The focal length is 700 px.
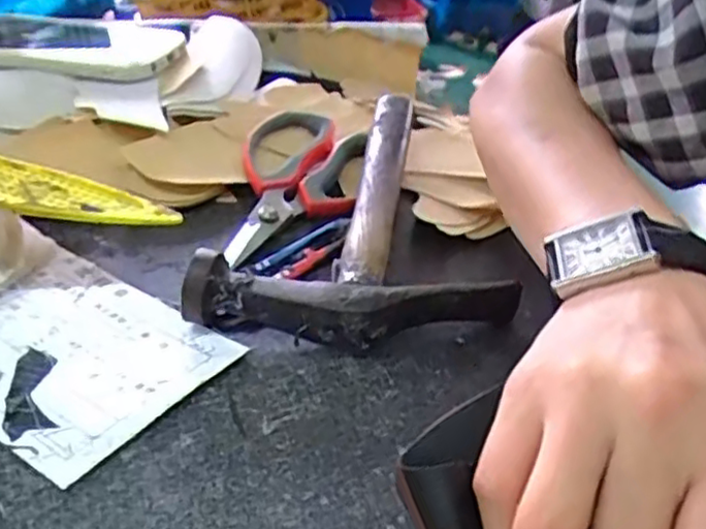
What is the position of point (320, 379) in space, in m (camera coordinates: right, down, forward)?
(-0.014, 0.048, 0.293)

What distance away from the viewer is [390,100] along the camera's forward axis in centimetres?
49.1

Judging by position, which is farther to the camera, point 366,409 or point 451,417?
point 366,409

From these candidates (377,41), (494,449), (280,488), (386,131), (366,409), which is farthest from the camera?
(377,41)

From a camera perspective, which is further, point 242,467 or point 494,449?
point 242,467

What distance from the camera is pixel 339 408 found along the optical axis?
0.28m

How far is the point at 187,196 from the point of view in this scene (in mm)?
414

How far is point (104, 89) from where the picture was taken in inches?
20.16

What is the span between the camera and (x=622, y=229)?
0.23 meters

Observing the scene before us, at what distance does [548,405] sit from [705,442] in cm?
3.8

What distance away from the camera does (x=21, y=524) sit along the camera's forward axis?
0.740 ft

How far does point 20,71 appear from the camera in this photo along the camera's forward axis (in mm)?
515

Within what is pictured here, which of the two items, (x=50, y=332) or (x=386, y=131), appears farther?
(x=386, y=131)

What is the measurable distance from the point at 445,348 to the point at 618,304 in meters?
0.12

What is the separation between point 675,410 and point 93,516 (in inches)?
7.09

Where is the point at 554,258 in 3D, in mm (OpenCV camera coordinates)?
(69, -2, 239)

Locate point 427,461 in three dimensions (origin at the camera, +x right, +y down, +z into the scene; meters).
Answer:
(0.022, 0.057, 0.204)

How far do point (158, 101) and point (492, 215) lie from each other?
235mm

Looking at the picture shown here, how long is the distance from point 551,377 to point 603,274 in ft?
0.16

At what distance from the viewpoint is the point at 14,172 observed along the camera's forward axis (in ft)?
1.08

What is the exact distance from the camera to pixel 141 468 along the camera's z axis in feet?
0.81

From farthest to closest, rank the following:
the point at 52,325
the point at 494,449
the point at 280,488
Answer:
the point at 52,325 > the point at 280,488 > the point at 494,449

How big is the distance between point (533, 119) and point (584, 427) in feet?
0.60
